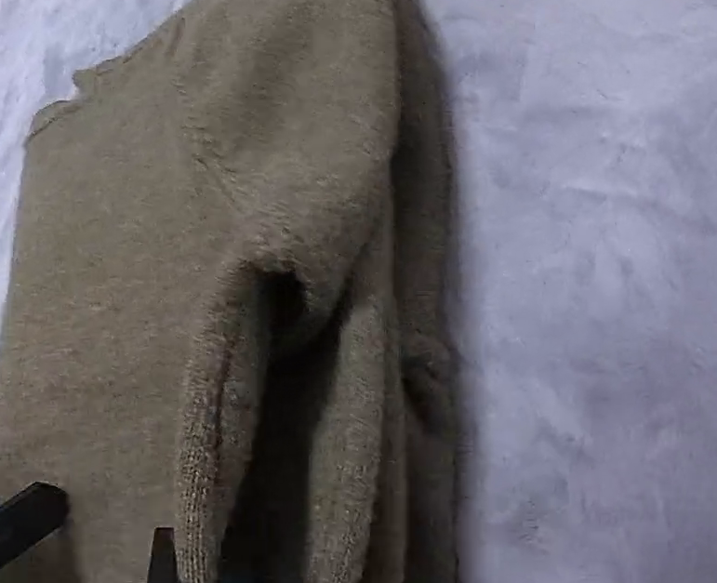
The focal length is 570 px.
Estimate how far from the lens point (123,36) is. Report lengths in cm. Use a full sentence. The image puts point (123,36) at a depth of 31.7 centimeters.
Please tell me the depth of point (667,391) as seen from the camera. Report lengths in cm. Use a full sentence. Measured from the camera, point (667,391) is 12.1 centimeters away.
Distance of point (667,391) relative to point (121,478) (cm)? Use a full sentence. The actual distance between point (121,478) and point (667,391) is close to 16.5 centimeters.
